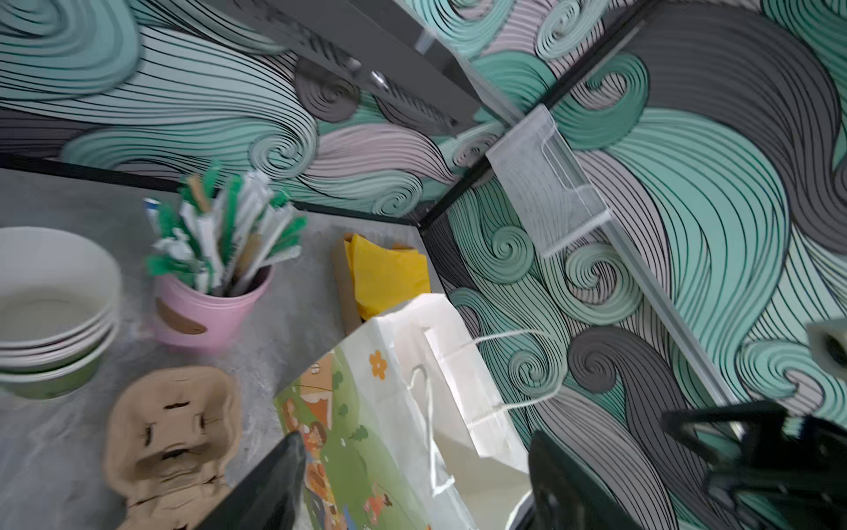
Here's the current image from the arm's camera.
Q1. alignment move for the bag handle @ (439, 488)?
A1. 0.020m to the right and 0.162m down.

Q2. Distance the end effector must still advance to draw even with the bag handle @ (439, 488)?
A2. 0.078m forward.

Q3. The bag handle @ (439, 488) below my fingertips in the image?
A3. Yes.

